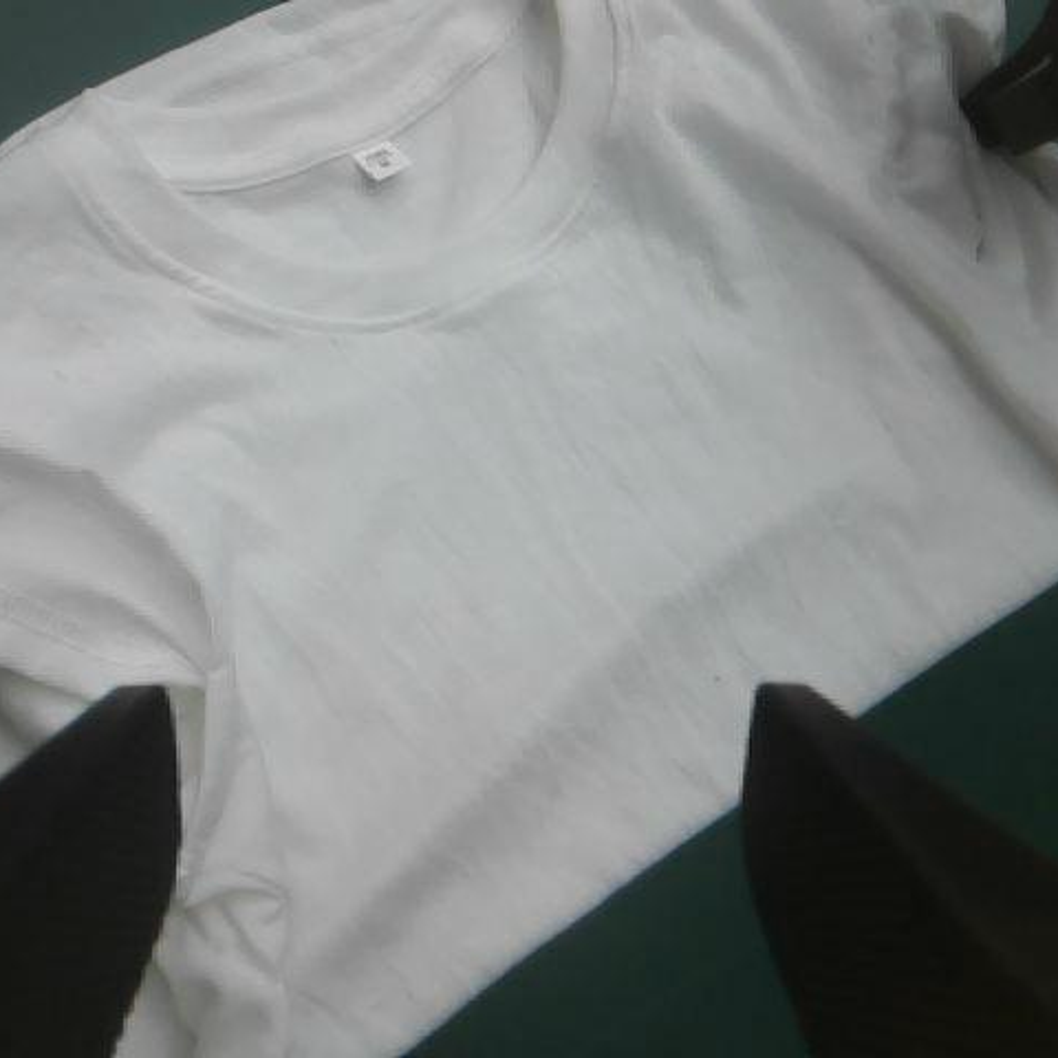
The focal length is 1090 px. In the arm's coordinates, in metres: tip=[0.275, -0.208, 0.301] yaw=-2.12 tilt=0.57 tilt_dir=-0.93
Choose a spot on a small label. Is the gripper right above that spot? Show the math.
Small label: pixel (384, 159)
Where the gripper would land: (303, 699)
Error right in the picture ≈ 0.030 m
Error up in the picture ≈ 0.177 m
Picture right, in the arm's axes = (cos(yaw), sin(yaw)) = (cos(-2.12), sin(-2.12)) = (-0.522, -0.853)
Picture up, in the arm's axes = (-sin(yaw), cos(yaw)) = (0.853, -0.522)
Move = error right × picture right + error up × picture up = 0.030 × (-0.522, -0.853) + 0.177 × (0.853, -0.522) = (0.135, -0.118) m
Goal = tip + move = (0.275, -0.208) + (0.135, -0.118) = (0.410, -0.326) m
Length of the move = √(0.135² + (-0.118)²) = 0.179 m
Lined up (within 0.02 m)? 0.179 ≥ 0.02, so no
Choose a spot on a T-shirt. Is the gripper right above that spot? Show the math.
T-shirt: pixel (457, 391)
Where the gripper would land: (303, 699)
Error right in the picture ≈ 0.052 m
Error up in the picture ≈ 0.097 m
Picture right, in the arm's axes = (cos(yaw), sin(yaw)) = (cos(-2.12), sin(-2.12)) = (-0.522, -0.853)
Picture up, in the arm's axes = (-sin(yaw), cos(yaw)) = (0.853, -0.522)
Move = error right × picture right + error up × picture up = 0.052 × (-0.522, -0.853) + 0.097 × (0.853, -0.522) = (0.056, -0.095) m
Goal = tip + move = (0.275, -0.208) + (0.056, -0.095) = (0.331, -0.303) m
Length of the move = √(0.056² + (-0.095)²) = 0.110 m
Lined up (within 0.02 m)? 0.110 ≥ 0.02, so no
